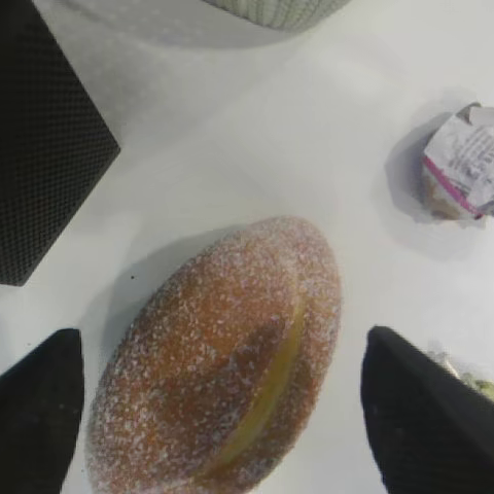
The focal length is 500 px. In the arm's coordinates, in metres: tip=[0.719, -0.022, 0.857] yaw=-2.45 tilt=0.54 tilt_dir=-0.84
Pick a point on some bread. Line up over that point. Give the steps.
Bread: pixel (209, 386)
Where the gripper would land: (223, 356)
Error right in the picture ~ -0.004 m
Error up in the picture ~ -0.008 m
Picture right, in the arm's axes = (cos(yaw), sin(yaw)) = (cos(-2.45), sin(-2.45)) = (-0.770, -0.638)
Picture up, in the arm's axes = (-sin(yaw), cos(yaw)) = (0.638, -0.770)
Move = error right * picture right + error up * picture up = -0.004 * (-0.770, -0.638) + (-0.008) * (0.638, -0.770) = (-0.002, 0.009) m
Goal = tip + move = (0.719, -0.022) + (-0.002, 0.009) = (0.717, -0.013) m
Length of the move = sqrt((-0.002)**2 + 0.009**2) = 0.009 m
Lined up already (within 0.02 m)? 0.009 < 0.02, so yes
